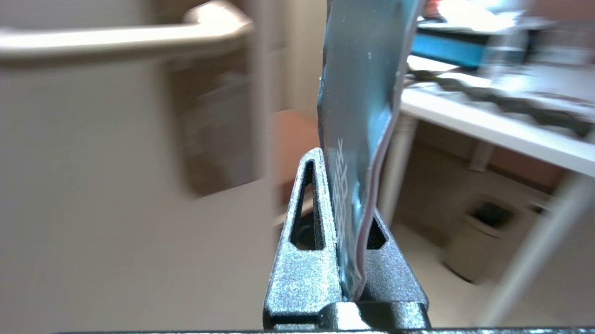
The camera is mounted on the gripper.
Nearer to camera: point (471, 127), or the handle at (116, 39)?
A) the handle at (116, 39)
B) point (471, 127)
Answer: A
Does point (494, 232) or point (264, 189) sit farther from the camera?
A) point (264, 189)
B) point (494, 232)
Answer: B
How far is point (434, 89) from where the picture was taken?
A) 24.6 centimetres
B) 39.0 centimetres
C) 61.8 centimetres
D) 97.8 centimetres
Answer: D
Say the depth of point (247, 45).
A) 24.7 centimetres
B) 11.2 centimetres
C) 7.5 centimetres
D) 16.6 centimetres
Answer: A
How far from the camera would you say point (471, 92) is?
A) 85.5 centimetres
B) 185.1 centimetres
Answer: A
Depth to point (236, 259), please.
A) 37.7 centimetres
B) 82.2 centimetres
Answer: A
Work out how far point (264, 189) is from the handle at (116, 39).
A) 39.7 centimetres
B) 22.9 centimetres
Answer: B
